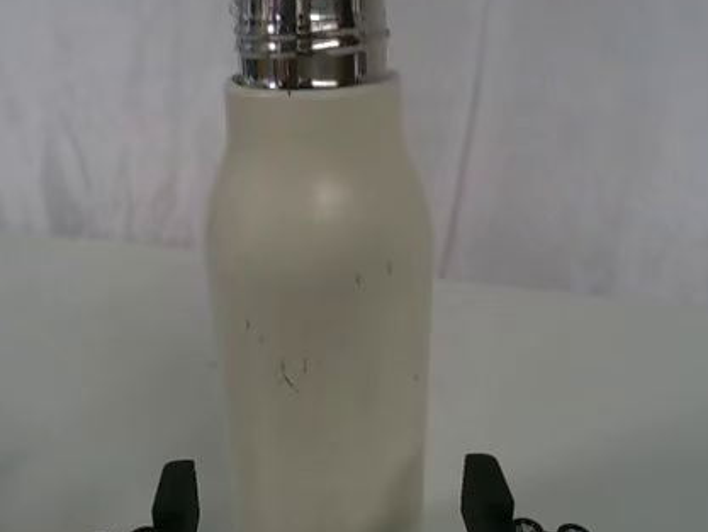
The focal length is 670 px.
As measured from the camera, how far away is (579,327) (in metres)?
0.478

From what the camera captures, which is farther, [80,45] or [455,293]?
[80,45]

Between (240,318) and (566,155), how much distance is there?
408 mm

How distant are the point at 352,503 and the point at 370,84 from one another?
0.119 metres

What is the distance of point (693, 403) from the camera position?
1.290 feet

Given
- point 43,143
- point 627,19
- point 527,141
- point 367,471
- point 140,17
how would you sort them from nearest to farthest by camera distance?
point 367,471, point 627,19, point 527,141, point 140,17, point 43,143

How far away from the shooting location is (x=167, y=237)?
66.3 cm

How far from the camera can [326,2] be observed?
0.158m

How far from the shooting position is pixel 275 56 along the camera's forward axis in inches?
6.40

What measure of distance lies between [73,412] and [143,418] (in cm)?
4.5

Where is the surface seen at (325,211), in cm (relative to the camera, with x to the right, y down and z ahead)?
(-0.7, -1.3, 16.6)

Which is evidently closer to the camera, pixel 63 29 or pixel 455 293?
pixel 455 293

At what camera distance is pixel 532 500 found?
323 mm

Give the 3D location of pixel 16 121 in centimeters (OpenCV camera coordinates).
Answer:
(-34.6, -14.8, 65.9)

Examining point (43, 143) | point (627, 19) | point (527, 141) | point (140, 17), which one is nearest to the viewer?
point (627, 19)

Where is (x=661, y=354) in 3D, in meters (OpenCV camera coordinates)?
(0.197, 0.057, 0.444)

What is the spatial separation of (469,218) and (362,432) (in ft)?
1.301

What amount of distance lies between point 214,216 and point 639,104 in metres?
0.417

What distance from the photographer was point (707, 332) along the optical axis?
1.539ft

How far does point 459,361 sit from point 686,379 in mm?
135

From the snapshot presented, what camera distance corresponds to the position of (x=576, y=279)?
1.852ft

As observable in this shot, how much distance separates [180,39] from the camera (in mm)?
575
